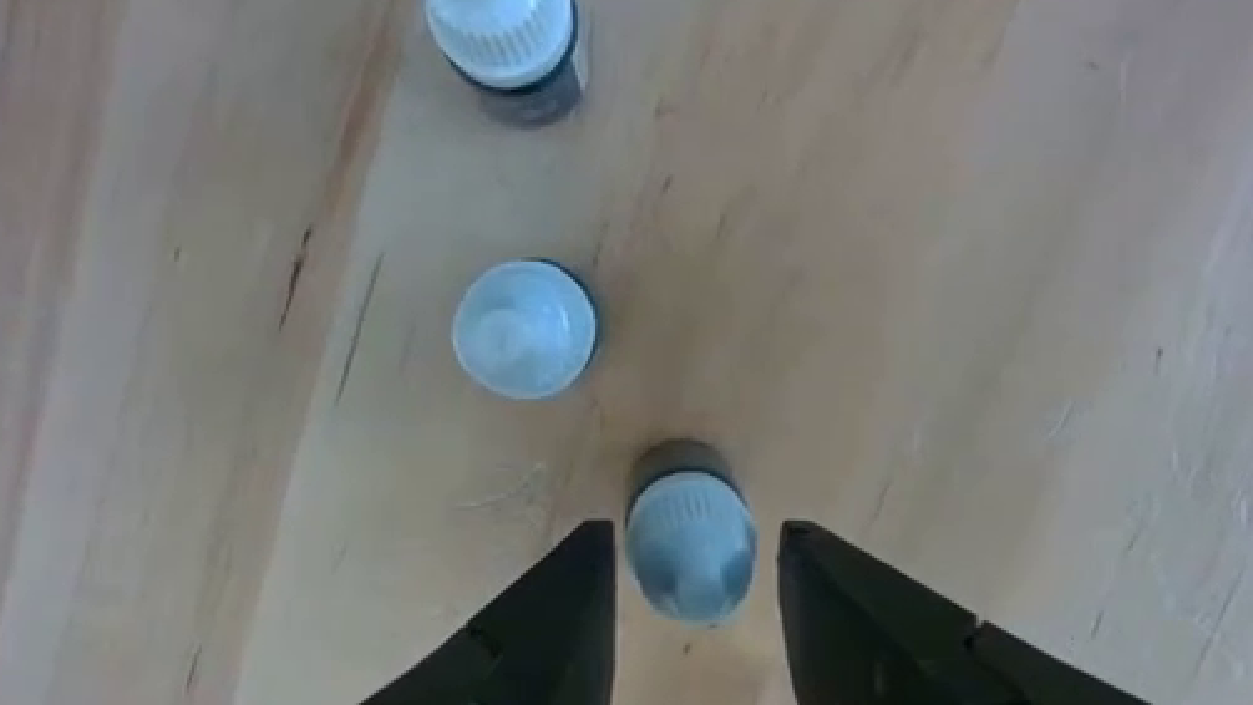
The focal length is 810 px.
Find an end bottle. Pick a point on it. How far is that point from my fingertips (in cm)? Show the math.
Where the fingertips would meet: at (718, 569), depth ≈ 10.9 cm
End bottle: at (691, 536), depth ≈ 10.1 cm
Forward = object depth - fingertip depth = 10.1 - 10.9 = -0.8 cm
Right of the fingertips ≈ -0.4 cm
Down from the fingertips ≈ -0.5 cm
Straight-line distance = sqrt(forward^2 + right^2 + down^2) = sqrt((-0.8)^2 + (-0.4)^2 + (-0.5)^2) = 1.0 cm
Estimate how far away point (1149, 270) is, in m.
0.130
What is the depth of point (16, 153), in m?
0.131
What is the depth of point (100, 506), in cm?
14.1
